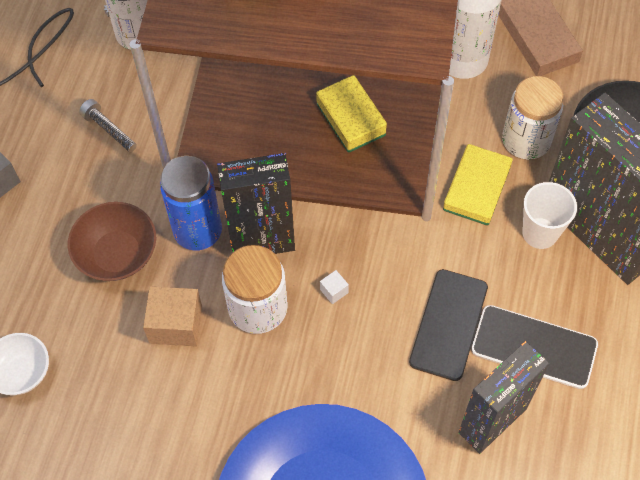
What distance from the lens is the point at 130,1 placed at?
1.53 metres

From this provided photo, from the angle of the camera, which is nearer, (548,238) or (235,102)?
(548,238)

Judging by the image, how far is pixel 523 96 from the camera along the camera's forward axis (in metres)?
1.46

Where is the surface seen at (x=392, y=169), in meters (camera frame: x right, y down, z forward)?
(0.101, -0.099, 1.526)

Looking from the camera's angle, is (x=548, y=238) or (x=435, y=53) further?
(x=548, y=238)

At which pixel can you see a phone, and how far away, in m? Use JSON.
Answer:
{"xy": [448, 325], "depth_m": 1.420}

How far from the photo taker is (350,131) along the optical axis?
1518mm

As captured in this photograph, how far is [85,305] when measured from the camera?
1.45 m

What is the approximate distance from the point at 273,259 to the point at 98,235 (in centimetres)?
28.3

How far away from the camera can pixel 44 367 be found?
1.39 metres

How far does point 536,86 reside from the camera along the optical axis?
1463mm

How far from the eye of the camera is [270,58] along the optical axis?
1.23 m

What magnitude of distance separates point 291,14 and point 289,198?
228 mm

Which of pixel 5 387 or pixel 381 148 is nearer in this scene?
pixel 5 387

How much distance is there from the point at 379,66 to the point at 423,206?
0.979 ft

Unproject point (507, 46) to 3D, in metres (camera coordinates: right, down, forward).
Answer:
(0.281, -0.290, 1.633)

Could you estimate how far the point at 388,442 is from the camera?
1342 mm

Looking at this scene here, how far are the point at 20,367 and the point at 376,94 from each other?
2.053 feet
